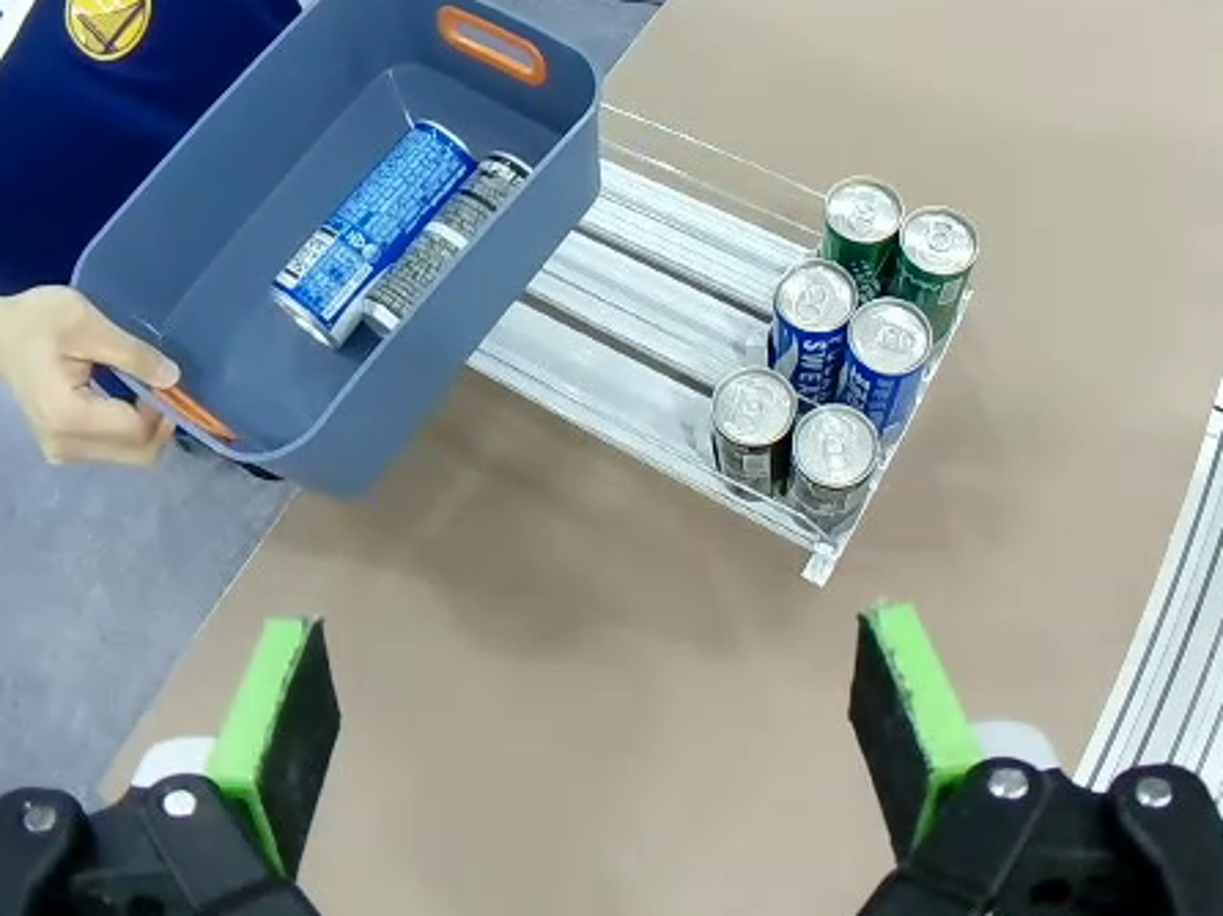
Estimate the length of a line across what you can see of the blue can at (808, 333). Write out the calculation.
Actual size ≈ 4.6 cm
Endpoints: (770, 325), (843, 342)
Size in pixels = sqrt((843 - 770)^2 + (342 - 325)^2) = 75 px
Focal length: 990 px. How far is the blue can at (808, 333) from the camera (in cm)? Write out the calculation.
Depth = focal length * actual size / size in pixels = 990 * 4.6 / 75 = 60.7 cm
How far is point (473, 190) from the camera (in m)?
0.612
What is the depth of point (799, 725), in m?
0.613
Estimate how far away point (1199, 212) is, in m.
0.738
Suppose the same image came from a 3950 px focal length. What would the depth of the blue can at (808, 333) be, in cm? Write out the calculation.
Depth = focal length * actual size / size in pixels = 3950 * 4.6 / 75 = 242.3 cm
